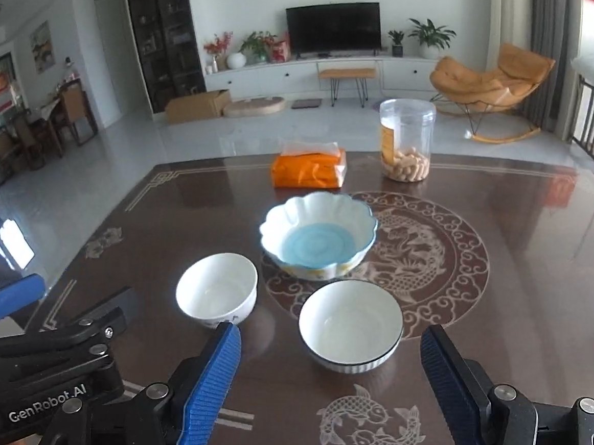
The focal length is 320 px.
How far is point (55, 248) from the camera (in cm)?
154.8
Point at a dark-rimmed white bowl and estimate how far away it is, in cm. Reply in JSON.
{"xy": [350, 324], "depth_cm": 36.2}
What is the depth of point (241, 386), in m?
0.338
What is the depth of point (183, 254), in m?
0.521
